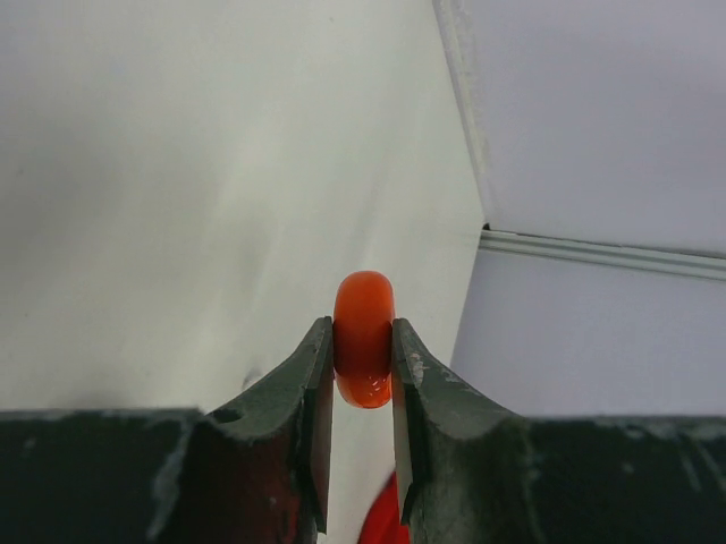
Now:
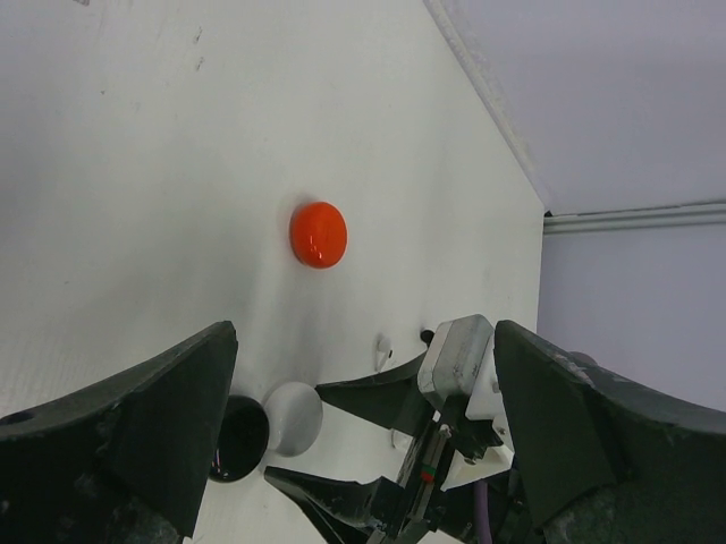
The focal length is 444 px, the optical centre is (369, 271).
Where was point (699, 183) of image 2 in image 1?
[649, 225]
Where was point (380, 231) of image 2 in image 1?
[279, 206]
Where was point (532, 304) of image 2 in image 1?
[454, 322]
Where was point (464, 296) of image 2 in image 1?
hidden
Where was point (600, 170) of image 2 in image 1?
[556, 190]
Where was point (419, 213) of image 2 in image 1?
[345, 192]
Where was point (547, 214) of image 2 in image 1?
[485, 227]
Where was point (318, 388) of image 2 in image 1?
moved
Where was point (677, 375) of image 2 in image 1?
hidden
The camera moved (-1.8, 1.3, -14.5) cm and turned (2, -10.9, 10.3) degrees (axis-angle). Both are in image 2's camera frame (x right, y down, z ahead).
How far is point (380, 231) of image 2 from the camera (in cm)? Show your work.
Same point in image 1: (279, 206)
Lens distortion: small
With the camera's turn undone = (279, 206) rotated by (-2, 10.9, -10.3) degrees = (356, 232)
Parallax in x = 356 - 380 = -24 px
Pixels from centre = 356 - 369 = -13 px
Depth = (focal length * move right - pixels from centre * move ahead) / parallax = (444 * (-1.8) - (-13) * (-14.5)) / (-24) = (-799.2 - 188.5) / (-24) = -987.7 / (-24) = 41.2 cm
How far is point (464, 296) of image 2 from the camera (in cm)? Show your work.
Same point in image 1: hidden, so can't triangulate
Depth by eye ~ 57.0 cm
